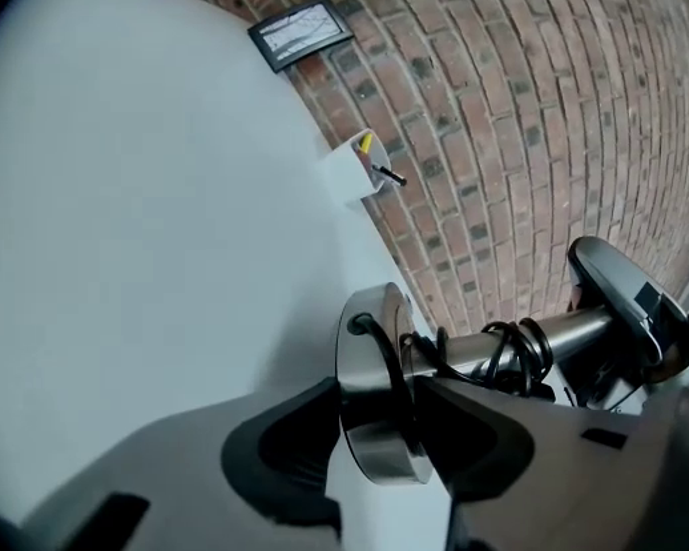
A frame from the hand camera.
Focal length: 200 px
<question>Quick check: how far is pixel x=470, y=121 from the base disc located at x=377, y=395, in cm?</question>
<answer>46.5 cm</answer>
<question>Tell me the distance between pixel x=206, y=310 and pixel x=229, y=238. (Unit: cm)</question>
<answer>5.5 cm</answer>
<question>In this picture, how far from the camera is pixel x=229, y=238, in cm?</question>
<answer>14.0 cm</answer>
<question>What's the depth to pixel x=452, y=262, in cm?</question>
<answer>49.6 cm</answer>
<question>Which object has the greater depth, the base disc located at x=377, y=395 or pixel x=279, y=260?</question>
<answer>pixel x=279, y=260</answer>
